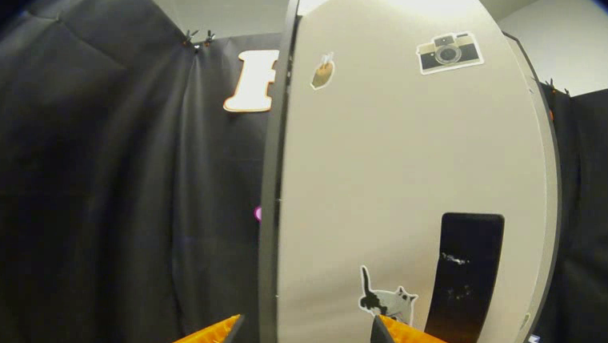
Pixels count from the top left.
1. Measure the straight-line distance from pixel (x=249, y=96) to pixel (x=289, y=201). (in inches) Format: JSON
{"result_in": 26.6}
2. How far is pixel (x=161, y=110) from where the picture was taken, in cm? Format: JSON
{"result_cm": 72.9}
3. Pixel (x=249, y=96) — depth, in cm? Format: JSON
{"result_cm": 82.5}
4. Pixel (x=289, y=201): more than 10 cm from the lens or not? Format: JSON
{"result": true}
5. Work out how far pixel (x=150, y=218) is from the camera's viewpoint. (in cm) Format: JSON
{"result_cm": 63.7}
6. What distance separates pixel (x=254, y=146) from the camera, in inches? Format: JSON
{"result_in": 31.2}
